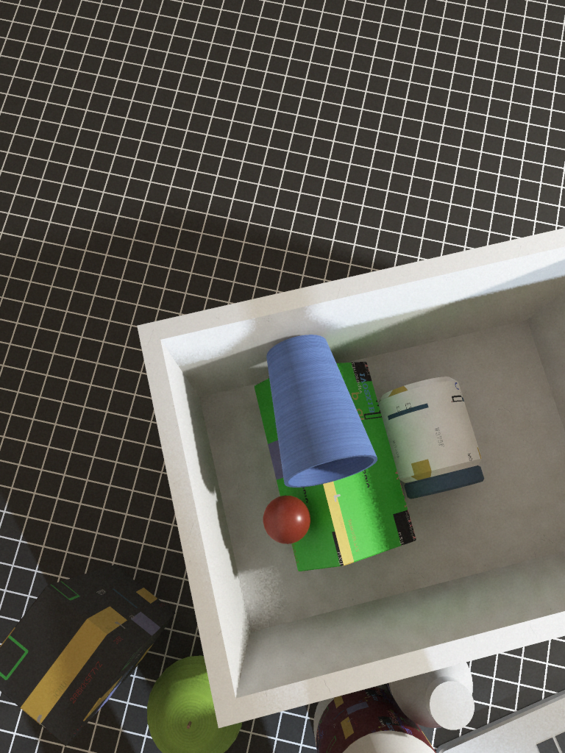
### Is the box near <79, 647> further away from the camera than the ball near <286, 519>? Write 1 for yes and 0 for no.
0

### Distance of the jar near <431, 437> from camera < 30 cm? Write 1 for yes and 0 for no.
0

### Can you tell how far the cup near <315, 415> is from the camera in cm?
46.2

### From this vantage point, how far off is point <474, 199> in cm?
69.3

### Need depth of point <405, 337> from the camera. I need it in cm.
60.2

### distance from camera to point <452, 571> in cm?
60.6

